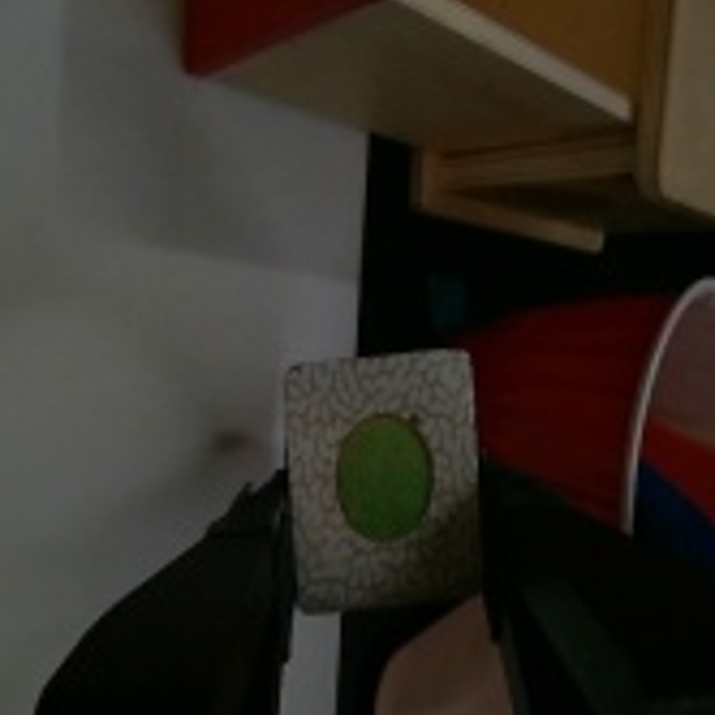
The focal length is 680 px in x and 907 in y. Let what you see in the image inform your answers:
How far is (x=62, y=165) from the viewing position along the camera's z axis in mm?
193

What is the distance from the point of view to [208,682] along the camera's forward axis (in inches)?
2.87

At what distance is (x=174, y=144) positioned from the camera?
0.216 meters

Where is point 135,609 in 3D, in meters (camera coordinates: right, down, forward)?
(-0.029, 0.025, 0.087)

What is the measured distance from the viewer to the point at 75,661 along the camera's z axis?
7.6cm

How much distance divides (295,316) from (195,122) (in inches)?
2.46

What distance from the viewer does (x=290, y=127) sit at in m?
0.246

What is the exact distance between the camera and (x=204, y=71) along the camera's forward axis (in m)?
0.211

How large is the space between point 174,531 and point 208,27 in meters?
0.120

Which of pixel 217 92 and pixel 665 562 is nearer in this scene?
pixel 665 562

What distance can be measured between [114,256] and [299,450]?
0.106 m

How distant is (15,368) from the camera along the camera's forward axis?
0.186 metres

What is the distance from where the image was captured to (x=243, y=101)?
0.233 meters

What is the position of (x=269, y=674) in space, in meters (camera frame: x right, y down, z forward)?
(-0.015, 0.039, 0.109)

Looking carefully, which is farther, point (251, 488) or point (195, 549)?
point (251, 488)

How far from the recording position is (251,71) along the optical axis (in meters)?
0.206

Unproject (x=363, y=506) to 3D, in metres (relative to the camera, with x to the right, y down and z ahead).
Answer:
(0.001, 0.021, 0.126)

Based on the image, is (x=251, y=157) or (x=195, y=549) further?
(x=251, y=157)

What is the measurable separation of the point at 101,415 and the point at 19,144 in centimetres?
6.2

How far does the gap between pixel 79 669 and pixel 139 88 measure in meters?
0.163

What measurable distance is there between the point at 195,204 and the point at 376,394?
118 millimetres
